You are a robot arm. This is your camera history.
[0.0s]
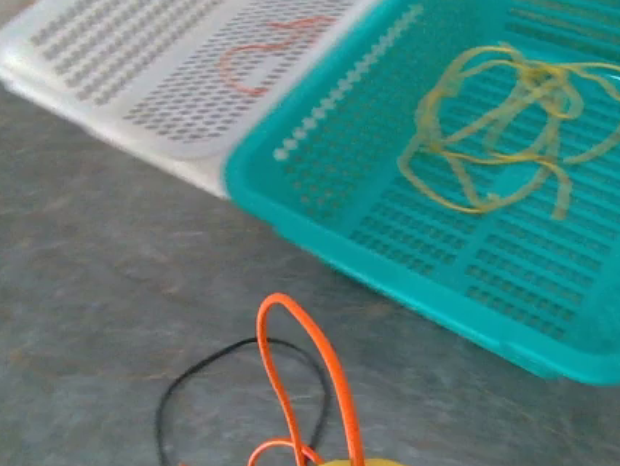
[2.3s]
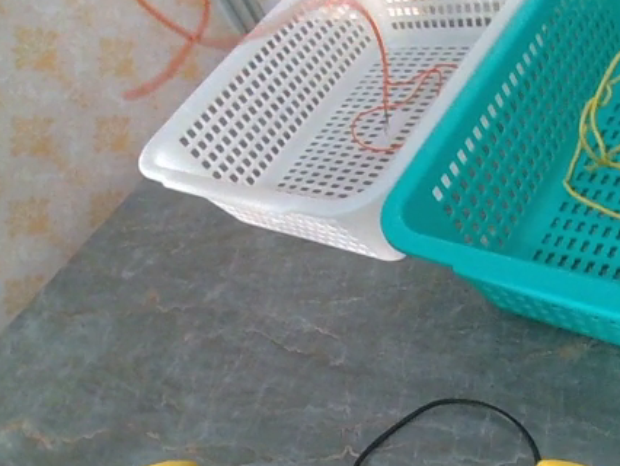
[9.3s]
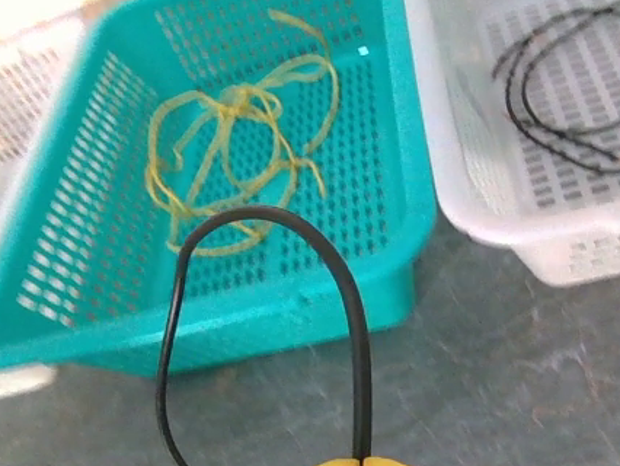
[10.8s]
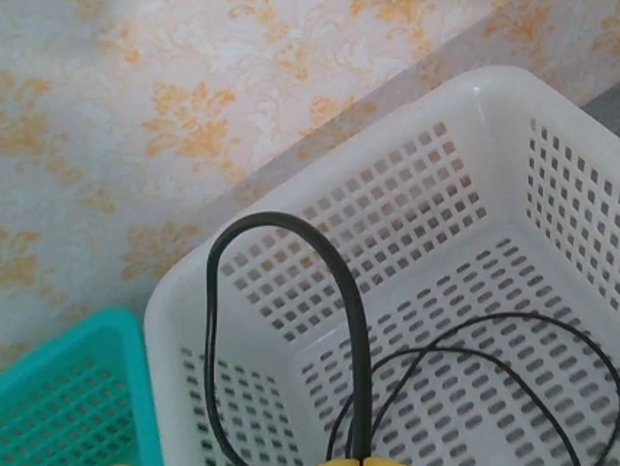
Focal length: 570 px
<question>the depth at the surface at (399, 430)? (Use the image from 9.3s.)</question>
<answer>Approx. 29.6 cm</answer>
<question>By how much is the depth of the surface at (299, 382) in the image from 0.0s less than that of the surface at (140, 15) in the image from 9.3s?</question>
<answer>13.8 cm</answer>
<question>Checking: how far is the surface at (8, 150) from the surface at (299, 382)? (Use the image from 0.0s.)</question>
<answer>Approx. 38.7 cm</answer>
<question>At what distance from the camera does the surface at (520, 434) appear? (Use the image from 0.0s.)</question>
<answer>Approx. 32.4 cm</answer>
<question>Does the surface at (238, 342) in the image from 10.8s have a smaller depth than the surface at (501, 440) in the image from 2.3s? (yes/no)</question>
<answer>No</answer>
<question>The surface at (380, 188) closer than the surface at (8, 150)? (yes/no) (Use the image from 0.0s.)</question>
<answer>Yes</answer>
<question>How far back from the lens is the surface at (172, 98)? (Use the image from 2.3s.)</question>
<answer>Approx. 80.2 cm</answer>
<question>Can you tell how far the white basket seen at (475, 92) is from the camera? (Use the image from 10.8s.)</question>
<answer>Approx. 32.6 cm</answer>
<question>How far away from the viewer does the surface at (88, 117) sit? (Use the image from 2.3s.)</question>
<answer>Approx. 73.0 cm</answer>
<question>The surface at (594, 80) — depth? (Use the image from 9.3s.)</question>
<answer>Approx. 37.9 cm</answer>
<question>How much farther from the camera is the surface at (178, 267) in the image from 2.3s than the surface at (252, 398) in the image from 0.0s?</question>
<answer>18.4 cm</answer>
